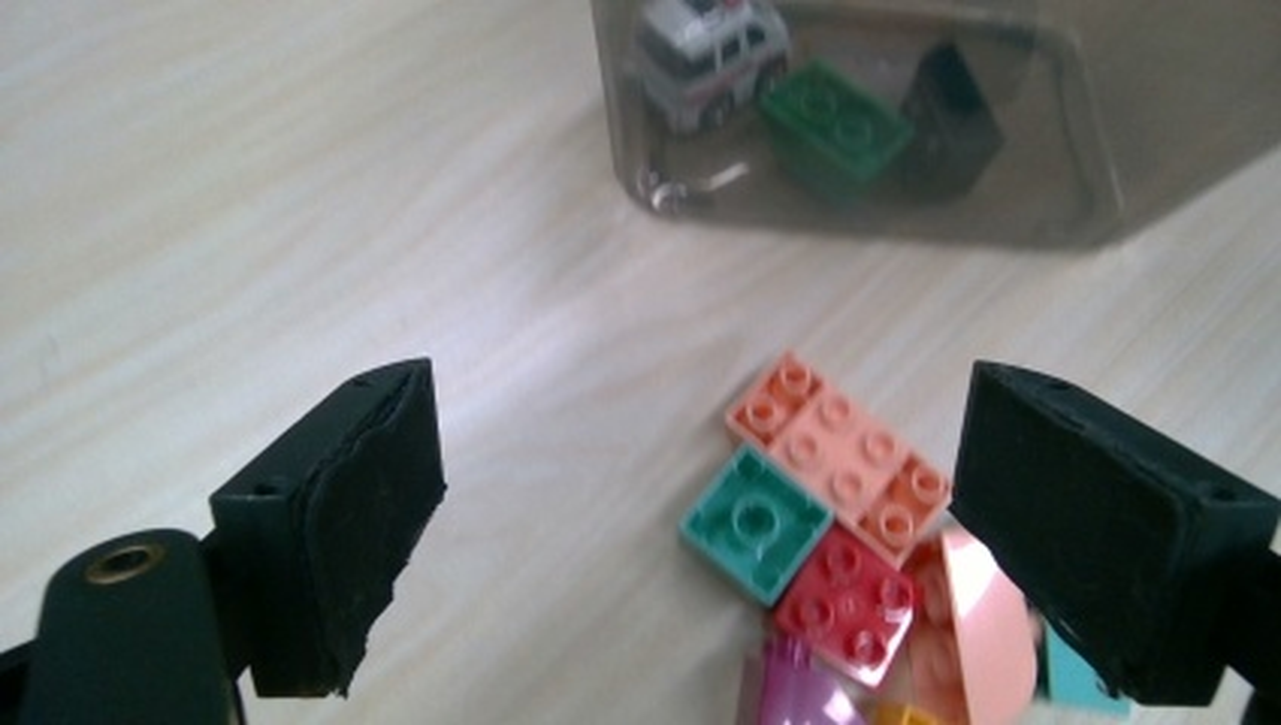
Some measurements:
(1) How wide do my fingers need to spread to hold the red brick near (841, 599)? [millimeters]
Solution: Something like 32 millimeters.
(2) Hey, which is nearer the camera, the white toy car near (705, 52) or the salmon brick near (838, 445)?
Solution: Pretty sure it's the salmon brick.
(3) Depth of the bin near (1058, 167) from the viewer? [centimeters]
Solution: Depth: 25.5 centimeters.
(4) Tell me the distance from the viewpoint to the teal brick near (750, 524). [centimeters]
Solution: Estimated at 18.7 centimeters.
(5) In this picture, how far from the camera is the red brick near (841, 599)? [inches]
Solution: Roughly 7.0 inches from the viewpoint.
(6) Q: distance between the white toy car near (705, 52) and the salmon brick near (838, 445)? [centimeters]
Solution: Best guess: 14.4 centimeters.
